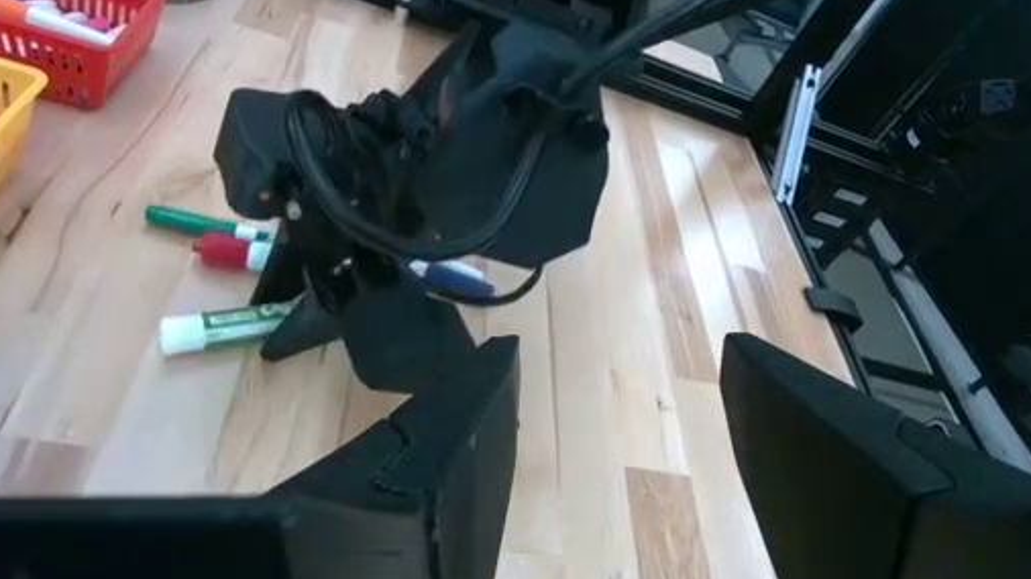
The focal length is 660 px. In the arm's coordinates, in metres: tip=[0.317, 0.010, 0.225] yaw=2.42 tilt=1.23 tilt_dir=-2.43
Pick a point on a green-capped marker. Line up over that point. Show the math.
Green-capped marker: pixel (166, 217)
Where the gripper would land: below the image
Offset right in the image ≈ -0.170 m
Offset up in the image ≈ 0.218 m
Image right, in the arm's axes = (cos(yaw), sin(yaw)) = (cos(2.42), sin(2.42)) = (-0.751, 0.661)
Image up, in the arm's axes = (-sin(yaw), cos(yaw)) = (-0.661, -0.751)
Move = offset right × image right + offset up × image up = -0.170 × (-0.751, 0.661) + 0.218 × (-0.661, -0.751) = (-0.016, -0.276) m
Goal = tip + move = (0.317, 0.010) + (-0.016, -0.276) = (0.301, -0.266) m
Length of the move = √((-0.016)² + (-0.276)²) = 0.276 m
Lined up before moving (within 0.02 m)? 0.276 ≥ 0.02, so no
